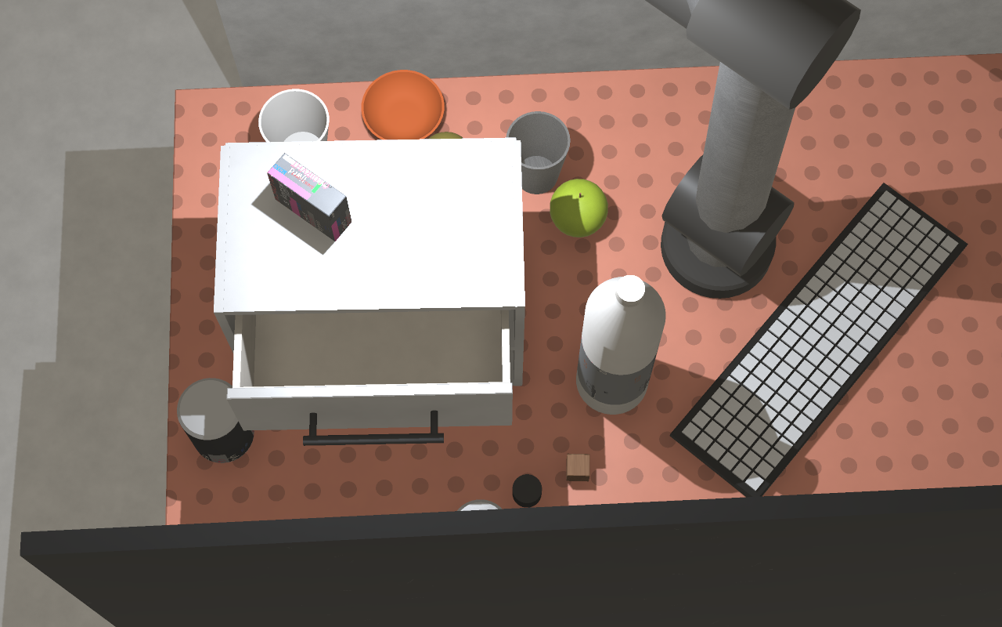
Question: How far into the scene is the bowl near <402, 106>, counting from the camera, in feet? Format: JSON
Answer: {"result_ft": 7.0}

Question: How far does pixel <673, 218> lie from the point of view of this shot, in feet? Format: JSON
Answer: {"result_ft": 6.4}

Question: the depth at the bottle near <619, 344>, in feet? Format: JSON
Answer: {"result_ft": 5.8}

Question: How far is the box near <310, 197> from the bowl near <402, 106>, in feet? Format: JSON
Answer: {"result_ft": 1.5}

